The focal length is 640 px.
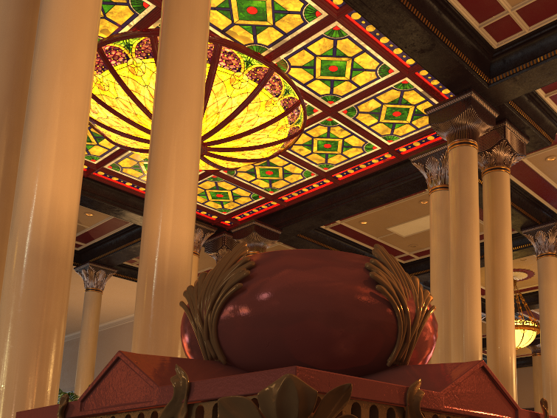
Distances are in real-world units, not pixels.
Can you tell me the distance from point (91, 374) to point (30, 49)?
9.56m

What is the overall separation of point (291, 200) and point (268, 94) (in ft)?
11.3

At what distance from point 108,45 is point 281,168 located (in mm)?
3368

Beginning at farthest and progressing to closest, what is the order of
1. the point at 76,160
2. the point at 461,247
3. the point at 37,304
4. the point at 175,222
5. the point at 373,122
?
the point at 373,122 → the point at 461,247 → the point at 175,222 → the point at 76,160 → the point at 37,304

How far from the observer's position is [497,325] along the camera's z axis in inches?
295

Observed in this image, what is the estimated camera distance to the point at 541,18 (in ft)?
23.4

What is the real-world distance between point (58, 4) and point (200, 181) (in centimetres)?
659

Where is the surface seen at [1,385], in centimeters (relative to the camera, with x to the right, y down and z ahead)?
(-147, 94, 348)

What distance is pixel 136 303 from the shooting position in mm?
4319

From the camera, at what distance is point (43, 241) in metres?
3.81

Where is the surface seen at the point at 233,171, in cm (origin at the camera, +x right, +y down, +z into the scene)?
(-71, -55, 1060)

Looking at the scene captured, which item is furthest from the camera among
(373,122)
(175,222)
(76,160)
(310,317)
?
(373,122)

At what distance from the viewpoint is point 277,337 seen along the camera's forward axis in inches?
23.9

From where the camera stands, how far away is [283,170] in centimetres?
1048

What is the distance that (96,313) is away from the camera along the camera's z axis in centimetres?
1379

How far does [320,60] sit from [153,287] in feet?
14.8

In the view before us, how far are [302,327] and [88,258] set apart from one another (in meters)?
14.1

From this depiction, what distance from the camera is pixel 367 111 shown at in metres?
8.87

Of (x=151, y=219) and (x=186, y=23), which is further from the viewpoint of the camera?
(x=186, y=23)

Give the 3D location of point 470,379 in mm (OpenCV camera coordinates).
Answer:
(174, 150, 548)

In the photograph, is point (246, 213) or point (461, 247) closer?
point (461, 247)

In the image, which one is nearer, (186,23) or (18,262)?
(18,262)

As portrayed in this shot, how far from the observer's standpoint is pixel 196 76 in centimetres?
498
